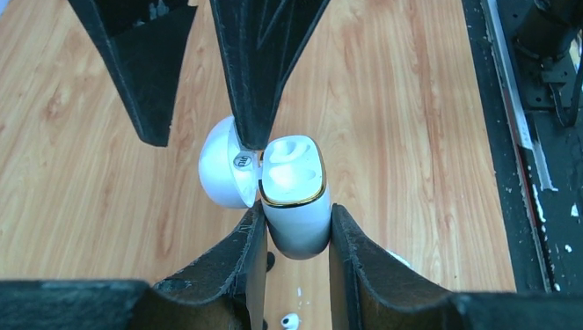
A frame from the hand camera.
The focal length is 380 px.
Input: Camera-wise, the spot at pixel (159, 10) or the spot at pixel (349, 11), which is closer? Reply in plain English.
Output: Of the spot at pixel (159, 10) and the spot at pixel (349, 11), the camera is closer to the spot at pixel (159, 10).
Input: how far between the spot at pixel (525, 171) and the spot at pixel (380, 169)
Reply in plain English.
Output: The Euclidean distance from the spot at pixel (525, 171) to the spot at pixel (380, 169) measures 163 mm.
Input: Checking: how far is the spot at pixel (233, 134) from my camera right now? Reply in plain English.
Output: The camera sees the spot at pixel (233, 134) at a depth of 130 mm.
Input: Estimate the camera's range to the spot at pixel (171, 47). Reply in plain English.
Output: As far as I can tell, the spot at pixel (171, 47) is 161 mm from the camera.
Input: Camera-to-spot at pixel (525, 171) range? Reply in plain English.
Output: As far as I can tell, the spot at pixel (525, 171) is 418 mm from the camera.
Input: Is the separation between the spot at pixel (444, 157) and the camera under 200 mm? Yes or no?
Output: no
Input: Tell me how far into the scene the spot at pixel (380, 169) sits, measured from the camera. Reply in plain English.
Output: The image puts the spot at pixel (380, 169) at a depth of 430 mm.
